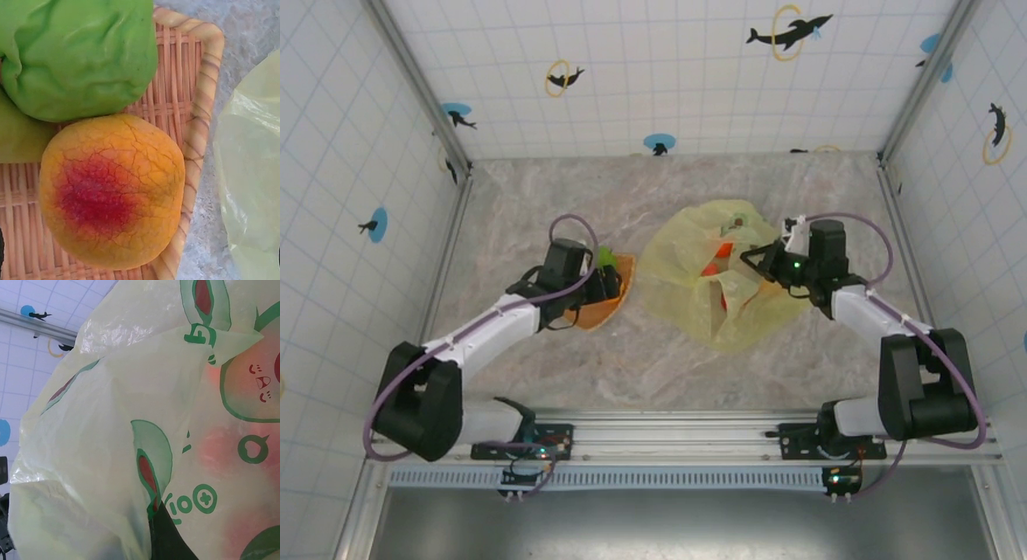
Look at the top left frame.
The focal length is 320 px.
Input: Given the gripper's current pointing direction, how far ahead of the fingertips is the yellow-orange fruit at [112, 191]? I need it in cm.
Output: 1.7 centimeters
Input: If the end effector should aim straight at the yellow-orange fruit at [112, 191], what in-plane move is needed? I need it in cm.
Output: Left 1.0 centimeters, then up 0.4 centimeters
